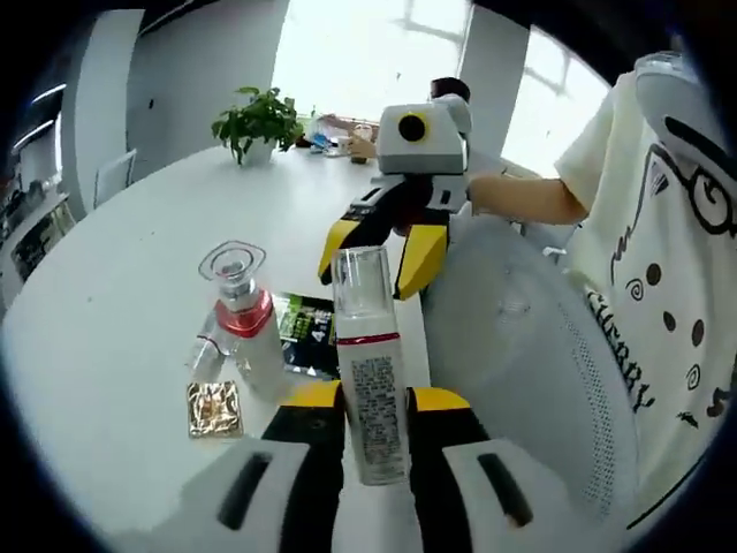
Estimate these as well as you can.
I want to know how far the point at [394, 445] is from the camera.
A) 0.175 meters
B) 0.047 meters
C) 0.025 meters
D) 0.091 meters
D
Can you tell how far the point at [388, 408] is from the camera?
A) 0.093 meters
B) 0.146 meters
A
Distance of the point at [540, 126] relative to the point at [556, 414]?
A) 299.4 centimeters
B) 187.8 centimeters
A
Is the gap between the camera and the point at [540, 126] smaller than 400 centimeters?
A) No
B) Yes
B
